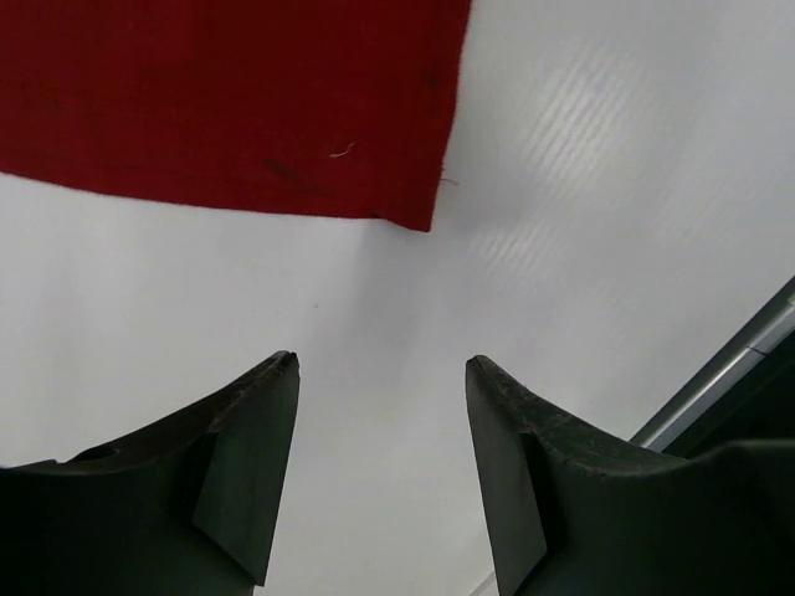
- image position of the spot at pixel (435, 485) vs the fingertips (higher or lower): lower
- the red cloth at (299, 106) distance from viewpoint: 16.6 cm
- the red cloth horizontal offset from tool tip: 2.8 cm left
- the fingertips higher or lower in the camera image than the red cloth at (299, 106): lower
